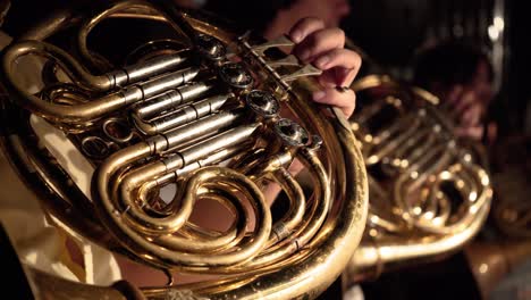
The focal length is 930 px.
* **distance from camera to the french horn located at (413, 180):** 160.0 cm.
